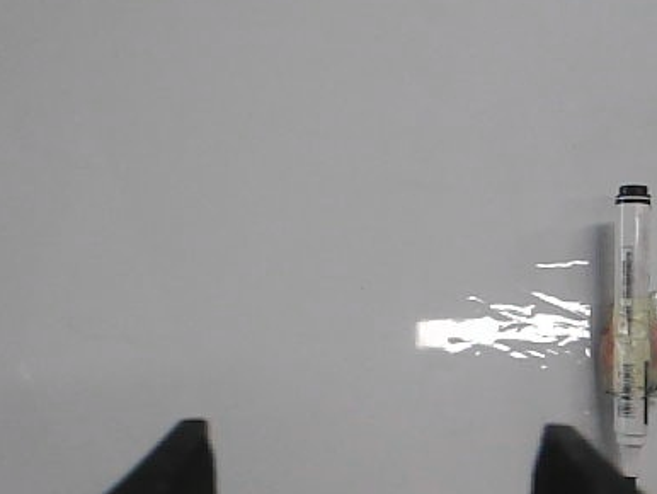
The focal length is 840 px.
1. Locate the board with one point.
[257, 208]
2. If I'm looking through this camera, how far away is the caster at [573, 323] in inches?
Caster not visible
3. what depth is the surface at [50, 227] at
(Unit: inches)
16
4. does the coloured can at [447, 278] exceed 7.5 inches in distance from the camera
Not in the image
